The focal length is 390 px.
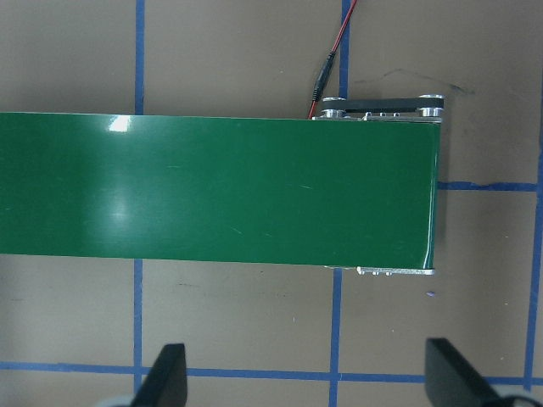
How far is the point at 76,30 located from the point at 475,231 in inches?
21.02

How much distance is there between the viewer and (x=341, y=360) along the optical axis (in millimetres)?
485

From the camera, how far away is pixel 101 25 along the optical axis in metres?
0.465

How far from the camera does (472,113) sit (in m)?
0.462

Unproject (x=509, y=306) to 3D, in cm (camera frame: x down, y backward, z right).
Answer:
(12.6, -47.6, 28.6)

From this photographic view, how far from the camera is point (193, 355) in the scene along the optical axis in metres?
0.489

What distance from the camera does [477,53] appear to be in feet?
1.501

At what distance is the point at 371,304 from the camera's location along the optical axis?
1.574ft

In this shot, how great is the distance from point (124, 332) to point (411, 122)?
1.370 ft

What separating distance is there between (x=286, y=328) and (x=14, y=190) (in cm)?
34.2

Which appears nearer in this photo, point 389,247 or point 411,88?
point 389,247

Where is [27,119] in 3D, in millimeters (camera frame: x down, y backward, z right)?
(-88, -408, -258)

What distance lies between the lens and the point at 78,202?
1.358 feet

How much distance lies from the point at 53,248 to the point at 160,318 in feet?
0.495

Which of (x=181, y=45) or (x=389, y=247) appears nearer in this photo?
(x=389, y=247)

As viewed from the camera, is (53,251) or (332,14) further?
(332,14)

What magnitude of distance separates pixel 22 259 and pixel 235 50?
0.367 metres

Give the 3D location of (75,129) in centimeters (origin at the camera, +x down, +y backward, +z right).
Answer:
(-7.7, -40.9, -20.8)

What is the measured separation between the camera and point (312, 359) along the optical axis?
19.12 inches

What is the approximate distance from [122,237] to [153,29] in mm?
248

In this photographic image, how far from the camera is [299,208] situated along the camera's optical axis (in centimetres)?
40.8
